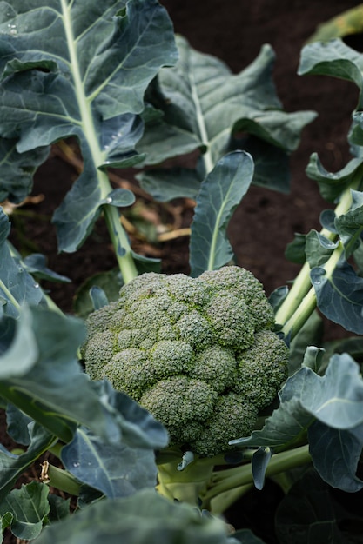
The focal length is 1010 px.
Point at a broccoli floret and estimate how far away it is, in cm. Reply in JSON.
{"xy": [191, 353], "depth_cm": 73.2}
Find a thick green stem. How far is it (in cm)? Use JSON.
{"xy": [246, 473], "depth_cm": 78.3}
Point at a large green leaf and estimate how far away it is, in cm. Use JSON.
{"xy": [218, 116], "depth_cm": 96.2}
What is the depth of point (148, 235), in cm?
109.8
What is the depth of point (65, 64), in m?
0.876
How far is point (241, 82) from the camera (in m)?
0.978
